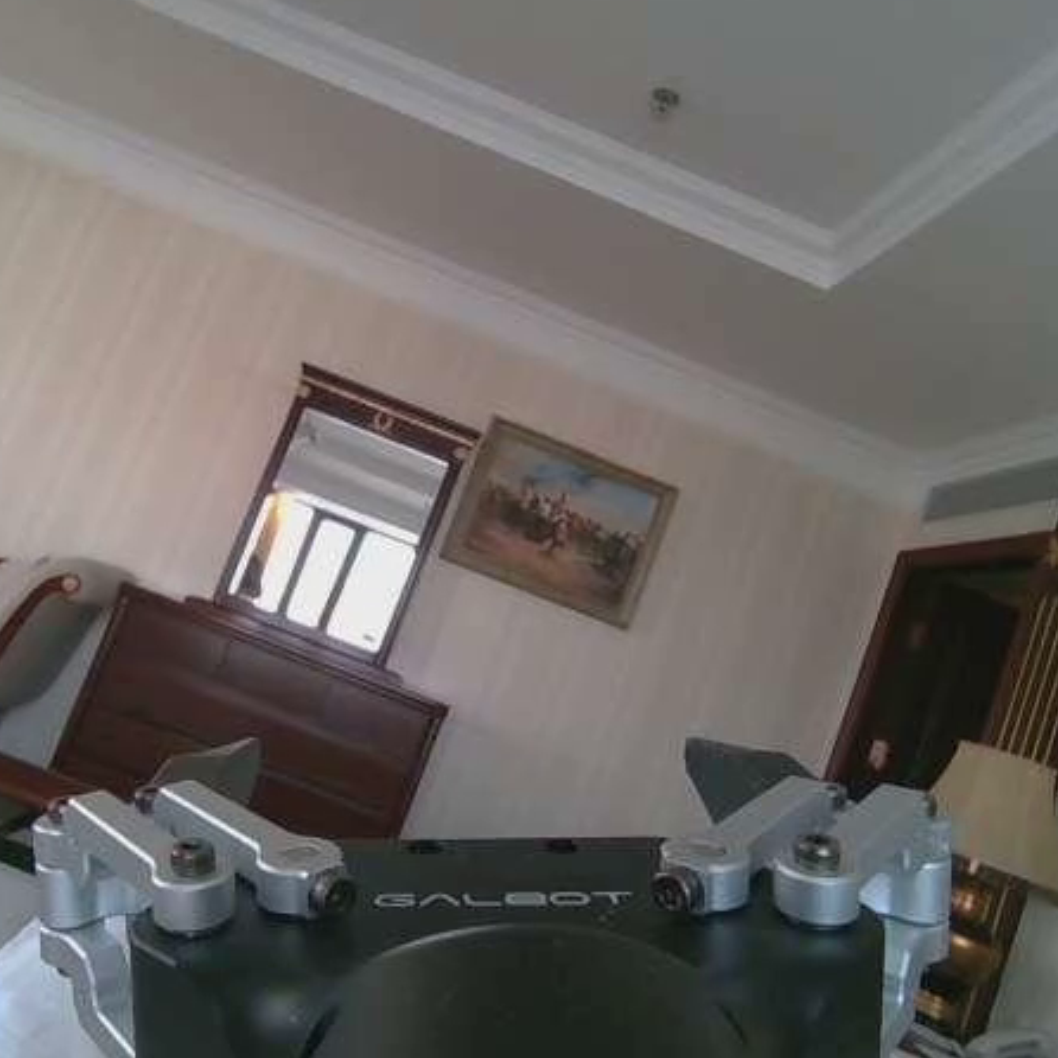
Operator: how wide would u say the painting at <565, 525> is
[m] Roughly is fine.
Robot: approximately 0.81 m
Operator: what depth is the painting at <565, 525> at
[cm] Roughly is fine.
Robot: approximately 375 cm
